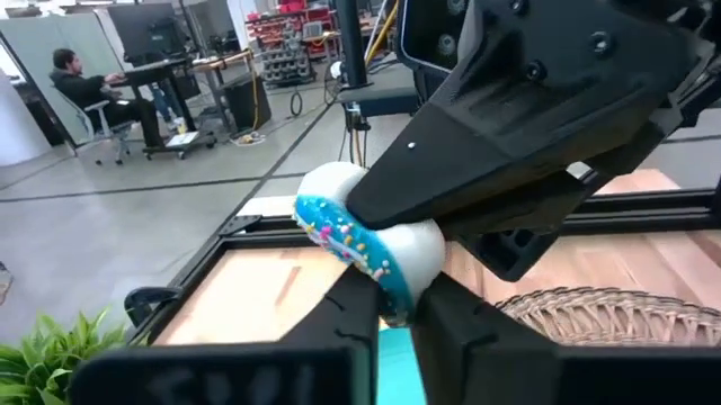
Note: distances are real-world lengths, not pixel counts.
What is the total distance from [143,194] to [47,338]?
3318 millimetres

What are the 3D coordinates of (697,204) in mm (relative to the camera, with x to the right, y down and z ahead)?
(442, -3, 478)

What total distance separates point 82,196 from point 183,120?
126.3 cm

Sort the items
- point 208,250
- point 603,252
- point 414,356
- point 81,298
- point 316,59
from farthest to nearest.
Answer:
point 316,59, point 81,298, point 208,250, point 603,252, point 414,356

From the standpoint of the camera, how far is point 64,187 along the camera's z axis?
369.4 cm

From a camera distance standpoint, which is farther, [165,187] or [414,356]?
[165,187]

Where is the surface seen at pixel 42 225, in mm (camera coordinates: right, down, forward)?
(-2617, 156, 2939)

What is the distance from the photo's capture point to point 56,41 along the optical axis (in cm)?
385.0

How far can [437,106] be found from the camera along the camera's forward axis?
94mm

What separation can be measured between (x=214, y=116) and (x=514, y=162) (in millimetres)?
4743

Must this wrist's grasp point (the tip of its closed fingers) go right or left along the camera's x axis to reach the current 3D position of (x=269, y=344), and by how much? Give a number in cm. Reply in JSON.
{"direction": "left", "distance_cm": 2.0}

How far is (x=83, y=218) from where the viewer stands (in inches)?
114.40

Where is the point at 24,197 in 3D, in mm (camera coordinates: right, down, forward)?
(-3410, -90, 3629)

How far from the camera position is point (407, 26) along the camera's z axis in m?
0.160

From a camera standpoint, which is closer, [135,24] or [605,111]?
[605,111]

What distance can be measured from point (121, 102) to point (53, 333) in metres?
4.407

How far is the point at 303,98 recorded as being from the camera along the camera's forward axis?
15.001 ft

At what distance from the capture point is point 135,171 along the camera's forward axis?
373.5 centimetres

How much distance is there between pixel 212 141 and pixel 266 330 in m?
3.905

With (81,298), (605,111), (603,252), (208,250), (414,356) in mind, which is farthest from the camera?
(81,298)

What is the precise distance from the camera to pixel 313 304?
0.478 m

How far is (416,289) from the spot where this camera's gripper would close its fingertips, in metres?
0.024

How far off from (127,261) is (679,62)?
2.632m

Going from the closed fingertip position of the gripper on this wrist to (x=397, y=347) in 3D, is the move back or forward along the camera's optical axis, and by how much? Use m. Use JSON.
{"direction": "forward", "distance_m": 0.265}

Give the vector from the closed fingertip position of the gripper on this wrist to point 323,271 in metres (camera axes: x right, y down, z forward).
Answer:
(-0.068, 0.076, 0.425)

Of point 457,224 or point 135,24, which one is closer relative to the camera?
point 457,224

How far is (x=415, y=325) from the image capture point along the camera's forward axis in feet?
0.308
